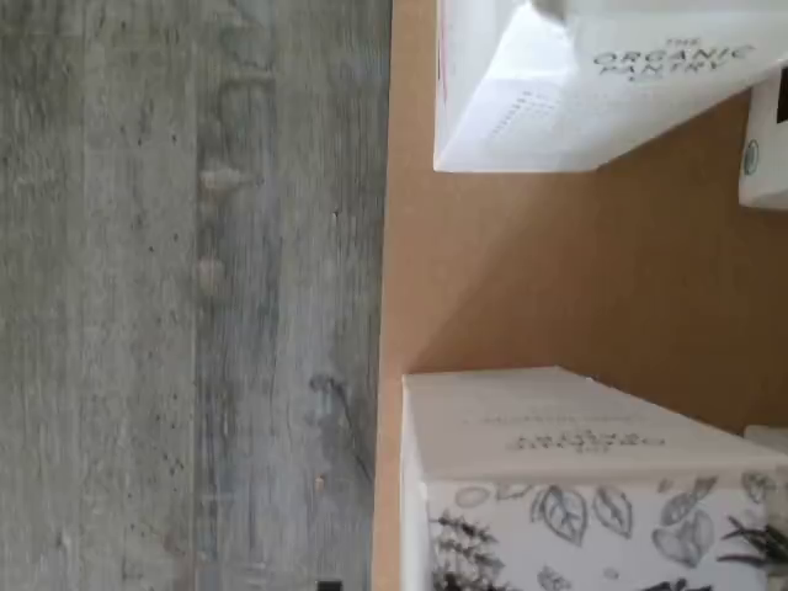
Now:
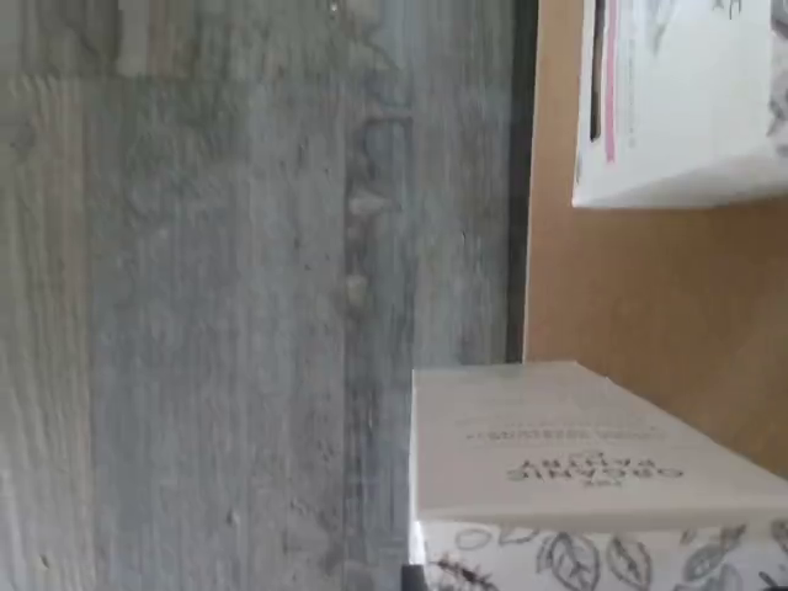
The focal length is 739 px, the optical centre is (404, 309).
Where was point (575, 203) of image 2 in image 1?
[436, 166]
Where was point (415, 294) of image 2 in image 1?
[279, 281]
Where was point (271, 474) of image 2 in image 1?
[108, 489]
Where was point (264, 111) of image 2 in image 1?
[102, 69]
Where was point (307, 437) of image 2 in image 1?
[150, 446]
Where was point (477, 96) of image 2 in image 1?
[348, 57]
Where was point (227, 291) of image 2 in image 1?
[57, 275]
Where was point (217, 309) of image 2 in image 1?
[45, 296]
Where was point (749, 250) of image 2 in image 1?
[637, 221]
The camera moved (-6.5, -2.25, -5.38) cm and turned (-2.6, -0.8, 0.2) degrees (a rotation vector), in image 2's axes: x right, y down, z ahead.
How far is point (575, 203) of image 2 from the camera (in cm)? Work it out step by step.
Match in image 1: (436, 166)
Lens distortion: small
Without the rotation = (436, 166) rotated by (2.6, 0.8, -0.2) degrees = (446, 131)
Shift in x = 446 - 575 = -129 px
Pixels from centre = 446 - 404 = 42 px
Depth = (focal length × move right - pixels from centre × move ahead) / shift = (739 × (-6.5) - 42 × (-5.38)) / (-129) = (-4803.5 - (-225.96)) / (-129) = -4577.54 / (-129) = 35.5 cm
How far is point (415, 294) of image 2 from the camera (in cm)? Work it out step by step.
Match in image 1: (279, 281)
Lens distortion: small
Without the rotation = (279, 281) rotated by (2.6, 0.8, -0.2) degrees = (289, 248)
Shift in x = 289 - 415 = -126 px
Pixels from centre = 289 - 404 = -115 px
Depth = (focal length × move right - pixels from centre × move ahead) / shift = (739 × (-6.5) - (-115) × (-5.38)) / (-126) = (-4803.5 - 618.7) / (-126) = -5422.2 / (-126) = 43.0 cm
